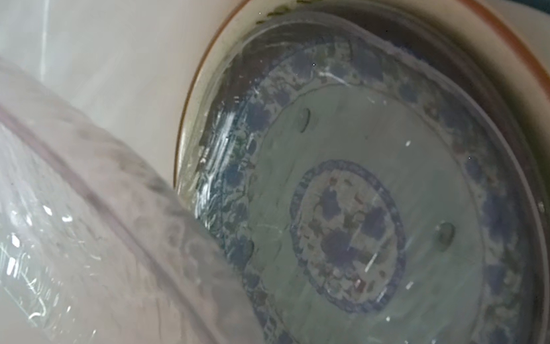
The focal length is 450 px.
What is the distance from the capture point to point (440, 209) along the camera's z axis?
137 mm

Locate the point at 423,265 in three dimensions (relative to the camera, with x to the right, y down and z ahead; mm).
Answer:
(47, 28, 145)

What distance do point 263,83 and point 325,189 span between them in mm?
47

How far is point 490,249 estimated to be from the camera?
4.95 inches

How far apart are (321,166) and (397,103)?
0.135 feet

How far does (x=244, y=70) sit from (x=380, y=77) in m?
0.061

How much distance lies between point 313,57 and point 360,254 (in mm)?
69

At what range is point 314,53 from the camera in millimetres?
159

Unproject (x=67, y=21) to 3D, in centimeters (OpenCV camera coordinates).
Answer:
(-7.6, -5.2, 16.1)

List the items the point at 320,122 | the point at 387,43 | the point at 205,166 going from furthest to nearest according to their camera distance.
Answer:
the point at 205,166 > the point at 320,122 > the point at 387,43

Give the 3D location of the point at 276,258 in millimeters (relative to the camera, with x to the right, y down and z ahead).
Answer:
(1, 35, 196)

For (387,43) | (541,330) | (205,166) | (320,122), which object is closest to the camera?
(541,330)

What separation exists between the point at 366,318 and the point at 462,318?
1.50 inches

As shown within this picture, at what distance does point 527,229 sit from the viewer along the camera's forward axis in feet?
0.369

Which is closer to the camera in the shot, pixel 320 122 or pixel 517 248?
pixel 517 248

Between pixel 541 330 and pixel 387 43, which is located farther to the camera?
pixel 387 43

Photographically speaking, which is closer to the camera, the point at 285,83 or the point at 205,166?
the point at 285,83

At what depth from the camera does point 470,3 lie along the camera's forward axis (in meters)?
0.105

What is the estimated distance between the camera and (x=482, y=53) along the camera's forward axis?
10.9cm

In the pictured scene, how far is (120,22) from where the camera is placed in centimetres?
17.0

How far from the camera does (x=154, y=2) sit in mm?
171

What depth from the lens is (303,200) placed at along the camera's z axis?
0.181m
